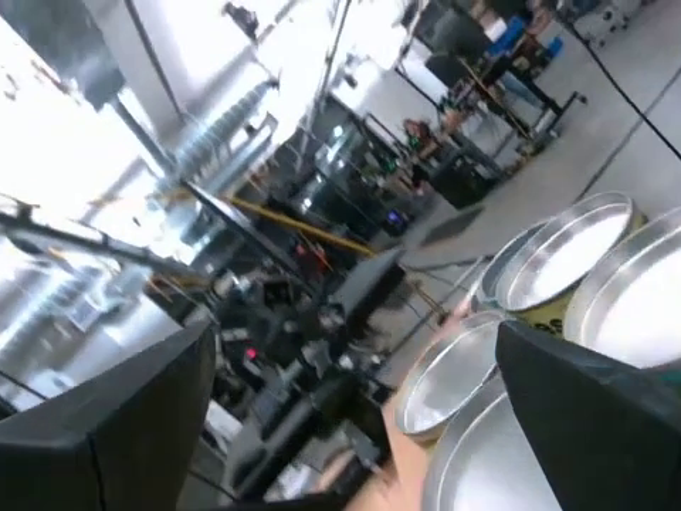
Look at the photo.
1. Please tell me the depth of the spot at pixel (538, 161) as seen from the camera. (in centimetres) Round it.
447cm
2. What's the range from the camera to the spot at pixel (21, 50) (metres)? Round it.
2.82m
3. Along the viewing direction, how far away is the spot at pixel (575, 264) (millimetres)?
188mm
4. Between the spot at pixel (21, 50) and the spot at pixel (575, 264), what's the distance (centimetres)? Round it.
362cm
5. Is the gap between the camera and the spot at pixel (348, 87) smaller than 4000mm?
no
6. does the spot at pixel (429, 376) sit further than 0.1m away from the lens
yes
